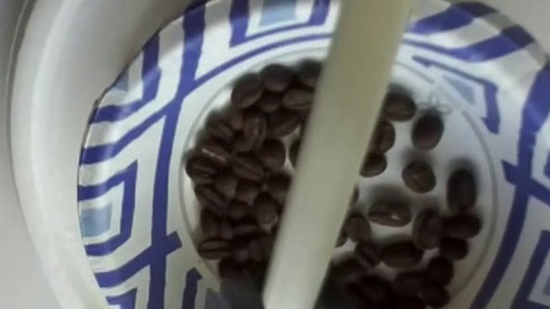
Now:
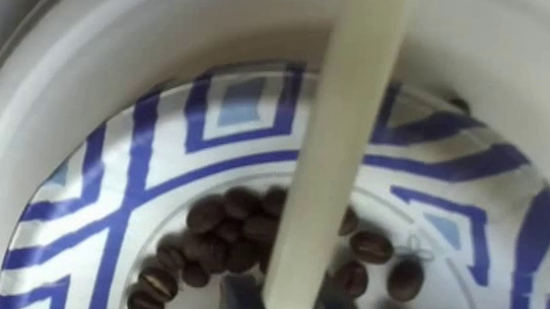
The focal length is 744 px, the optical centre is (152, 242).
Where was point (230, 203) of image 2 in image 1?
[269, 78]
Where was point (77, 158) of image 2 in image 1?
[136, 67]
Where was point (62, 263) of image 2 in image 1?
[130, 152]
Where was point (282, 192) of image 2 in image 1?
[316, 64]
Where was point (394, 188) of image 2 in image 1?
[416, 57]
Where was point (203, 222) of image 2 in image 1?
[246, 98]
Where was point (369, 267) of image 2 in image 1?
[396, 125]
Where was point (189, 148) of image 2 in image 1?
[233, 44]
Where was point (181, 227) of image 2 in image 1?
[226, 103]
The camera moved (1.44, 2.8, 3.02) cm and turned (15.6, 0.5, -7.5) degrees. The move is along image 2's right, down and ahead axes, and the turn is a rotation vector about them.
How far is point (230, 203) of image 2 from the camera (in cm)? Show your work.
Same point in image 1: (269, 78)
Lens distortion: small
With the camera's turn undone = (269, 78) rotated by (-15.6, -0.5, 7.5) degrees = (267, 299)
Parallax in y = 299 - 203 = 96 px
Pixels from centre = 299 - 242 = 57 px
Depth = (focal length * move down - pixels from centre * move ahead) / parallax = (744 * 2.8 - 57 * 3.02) / 96 = (2083.2 - 172.14) / 96 = 1911.06 / 96 = 19.9 cm
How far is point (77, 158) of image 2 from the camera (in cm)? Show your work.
Same point in image 1: (136, 67)
Lens distortion: small
With the camera's turn undone = (136, 67) rotated by (-15.6, -0.5, 7.5) degrees = (139, 271)
Parallax in y = 271 - 158 = 113 px
Pixels from centre = 271 - 242 = 29 px
Depth = (focal length * move down - pixels from centre * move ahead) / parallax = (744 * 2.8 - 29 * 3.02) / 113 = (2083.2 - 87.58) / 113 = 1995.62 / 113 = 17.7 cm
